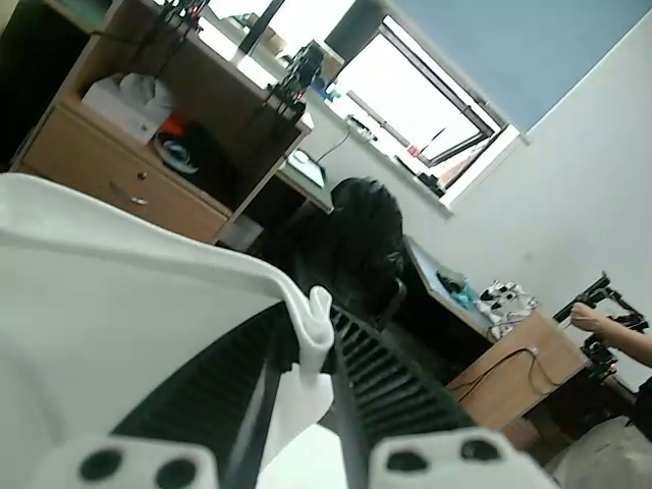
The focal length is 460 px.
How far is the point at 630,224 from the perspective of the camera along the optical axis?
229.3 centimetres

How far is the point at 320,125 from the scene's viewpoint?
2185 mm

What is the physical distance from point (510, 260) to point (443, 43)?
112.2 centimetres

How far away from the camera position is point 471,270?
7.887 feet

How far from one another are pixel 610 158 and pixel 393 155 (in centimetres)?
101.4

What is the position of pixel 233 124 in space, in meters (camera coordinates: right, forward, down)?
(-0.348, 1.575, -0.411)

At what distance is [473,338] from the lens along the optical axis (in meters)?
2.107

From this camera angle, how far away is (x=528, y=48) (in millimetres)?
1938

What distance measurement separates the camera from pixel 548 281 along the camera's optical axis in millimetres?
2411

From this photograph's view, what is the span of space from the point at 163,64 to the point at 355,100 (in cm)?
93.4

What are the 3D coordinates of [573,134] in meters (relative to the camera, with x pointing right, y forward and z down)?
(1.098, 2.131, -0.508)

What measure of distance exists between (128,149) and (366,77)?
1210 millimetres

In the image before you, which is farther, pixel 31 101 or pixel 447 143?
pixel 447 143

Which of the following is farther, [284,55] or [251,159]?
[284,55]

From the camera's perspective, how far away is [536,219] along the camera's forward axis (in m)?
2.297

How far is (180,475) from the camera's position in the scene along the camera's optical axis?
0.073m

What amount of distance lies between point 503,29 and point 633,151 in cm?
87.1

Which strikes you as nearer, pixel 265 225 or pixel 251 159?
pixel 251 159

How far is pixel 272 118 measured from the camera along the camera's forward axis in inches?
61.53

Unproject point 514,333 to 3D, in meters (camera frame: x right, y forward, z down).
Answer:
(0.669, 1.718, 0.331)

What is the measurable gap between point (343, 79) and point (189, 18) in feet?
2.831
